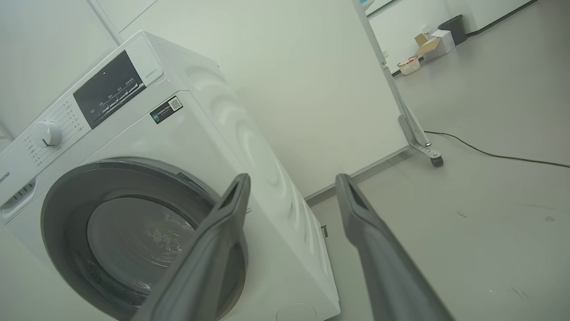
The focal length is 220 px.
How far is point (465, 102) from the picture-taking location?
46.41 inches

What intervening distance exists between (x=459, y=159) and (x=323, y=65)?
25.61 inches

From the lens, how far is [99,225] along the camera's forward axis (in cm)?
48.8

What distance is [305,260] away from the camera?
520mm

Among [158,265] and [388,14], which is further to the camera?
[388,14]

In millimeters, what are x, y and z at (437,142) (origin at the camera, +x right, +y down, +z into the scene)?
(726, -75, 1024)

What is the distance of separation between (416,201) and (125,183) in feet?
2.866

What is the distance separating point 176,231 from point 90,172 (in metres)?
0.224

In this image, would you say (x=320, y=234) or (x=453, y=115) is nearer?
(x=320, y=234)

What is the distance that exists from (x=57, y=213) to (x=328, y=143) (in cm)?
89.7

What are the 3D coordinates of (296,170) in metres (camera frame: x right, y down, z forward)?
(0.058, 0.056, 1.049)

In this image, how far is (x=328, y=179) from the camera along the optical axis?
1073 mm

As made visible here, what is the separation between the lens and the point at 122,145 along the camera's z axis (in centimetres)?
40.1

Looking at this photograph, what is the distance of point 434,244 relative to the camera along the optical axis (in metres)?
0.610

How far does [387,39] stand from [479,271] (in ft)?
8.716

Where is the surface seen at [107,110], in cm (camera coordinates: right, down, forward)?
(-32.3, -8.7, 39.1)

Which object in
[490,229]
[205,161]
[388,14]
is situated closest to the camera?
[205,161]

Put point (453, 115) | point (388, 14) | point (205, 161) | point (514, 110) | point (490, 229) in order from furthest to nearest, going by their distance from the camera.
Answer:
point (388, 14), point (453, 115), point (514, 110), point (490, 229), point (205, 161)

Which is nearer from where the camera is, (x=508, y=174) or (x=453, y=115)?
(x=508, y=174)

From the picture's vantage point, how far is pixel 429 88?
1644 mm

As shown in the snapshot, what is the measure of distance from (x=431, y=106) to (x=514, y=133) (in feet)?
2.058

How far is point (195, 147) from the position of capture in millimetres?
400

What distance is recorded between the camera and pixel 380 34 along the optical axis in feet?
8.066
